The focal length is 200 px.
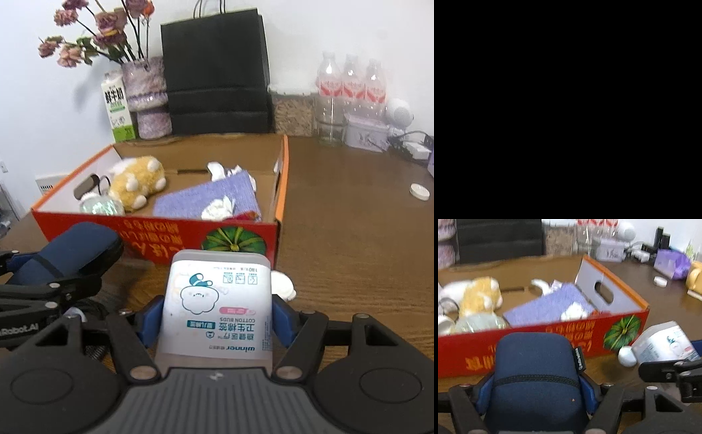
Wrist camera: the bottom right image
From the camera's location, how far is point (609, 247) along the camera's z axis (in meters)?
0.647

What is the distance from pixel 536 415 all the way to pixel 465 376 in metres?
0.162

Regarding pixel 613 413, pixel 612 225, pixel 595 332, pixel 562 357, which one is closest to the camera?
pixel 613 413

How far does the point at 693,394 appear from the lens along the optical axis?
4.29 inches

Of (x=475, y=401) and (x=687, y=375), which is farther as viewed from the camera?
(x=687, y=375)

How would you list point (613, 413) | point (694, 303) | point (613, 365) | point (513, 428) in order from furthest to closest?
point (694, 303)
point (613, 365)
point (513, 428)
point (613, 413)

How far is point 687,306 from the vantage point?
1.478ft

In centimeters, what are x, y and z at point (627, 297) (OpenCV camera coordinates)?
(9.0, -4.4, 29.9)

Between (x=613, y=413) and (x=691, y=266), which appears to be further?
(x=691, y=266)

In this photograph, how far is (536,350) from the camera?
0.444 feet

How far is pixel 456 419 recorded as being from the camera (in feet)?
0.203

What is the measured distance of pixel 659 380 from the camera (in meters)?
0.154

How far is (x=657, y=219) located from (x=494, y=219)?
0.709 meters

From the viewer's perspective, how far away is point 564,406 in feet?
0.364

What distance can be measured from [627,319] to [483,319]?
0.584 ft

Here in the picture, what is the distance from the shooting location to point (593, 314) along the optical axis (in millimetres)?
334

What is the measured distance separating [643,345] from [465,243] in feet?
1.837

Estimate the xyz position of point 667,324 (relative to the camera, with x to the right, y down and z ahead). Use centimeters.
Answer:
(10.5, -0.2, 19.8)

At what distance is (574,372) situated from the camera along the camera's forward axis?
0.134 m

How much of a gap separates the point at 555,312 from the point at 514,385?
228 millimetres

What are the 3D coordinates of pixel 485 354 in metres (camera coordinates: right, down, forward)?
(-0.092, 0.031, 0.207)

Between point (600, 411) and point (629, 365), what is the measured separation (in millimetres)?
203

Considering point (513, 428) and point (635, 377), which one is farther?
point (635, 377)
